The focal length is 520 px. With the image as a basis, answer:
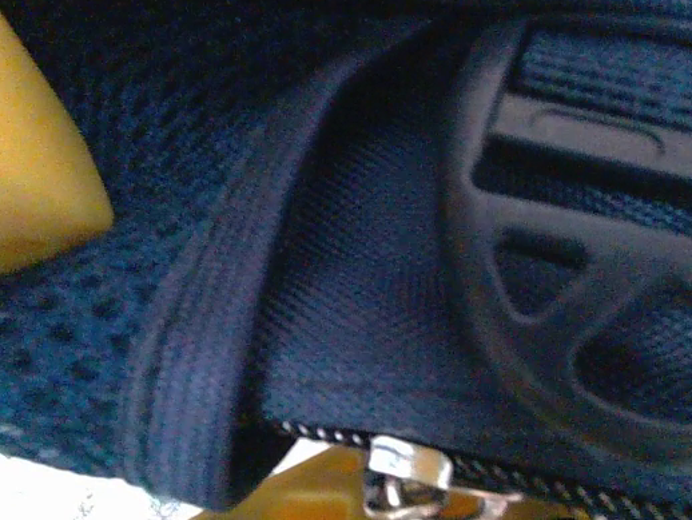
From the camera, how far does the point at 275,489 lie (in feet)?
0.234

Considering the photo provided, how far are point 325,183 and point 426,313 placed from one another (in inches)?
0.75

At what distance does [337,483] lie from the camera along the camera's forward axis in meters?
0.073

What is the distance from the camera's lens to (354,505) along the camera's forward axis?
0.067 metres

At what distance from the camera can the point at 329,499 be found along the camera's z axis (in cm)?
7.0

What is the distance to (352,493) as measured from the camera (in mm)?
69

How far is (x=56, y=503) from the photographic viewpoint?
118 mm

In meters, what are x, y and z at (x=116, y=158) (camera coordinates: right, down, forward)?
(-0.027, -0.012, 0.063)

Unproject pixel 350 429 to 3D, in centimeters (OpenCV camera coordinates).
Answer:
(0.1, 1.6, 4.9)

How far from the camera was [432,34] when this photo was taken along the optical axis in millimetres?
63

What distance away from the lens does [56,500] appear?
0.387 ft

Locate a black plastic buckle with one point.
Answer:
(615,302)
